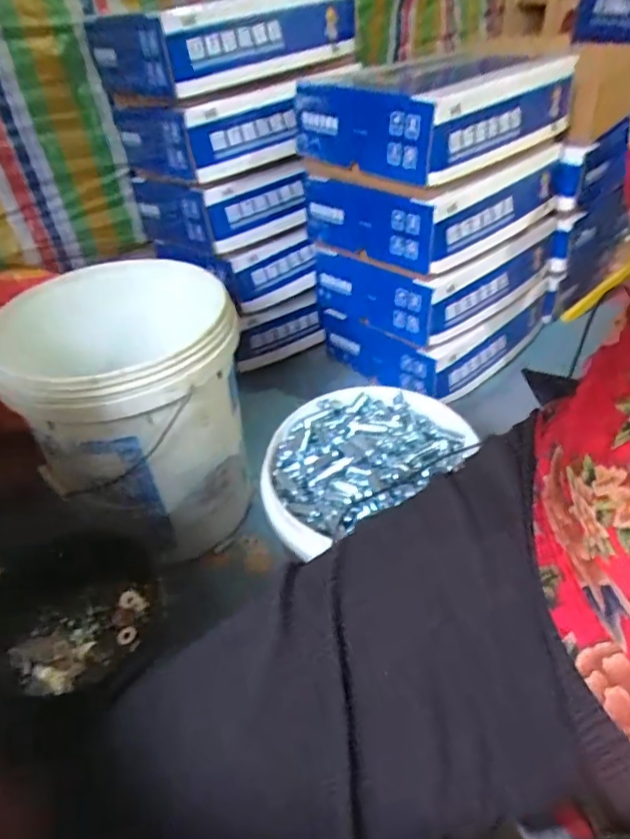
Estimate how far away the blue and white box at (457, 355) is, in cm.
121.7
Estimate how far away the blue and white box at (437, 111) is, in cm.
97.2
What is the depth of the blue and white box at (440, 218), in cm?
105.6
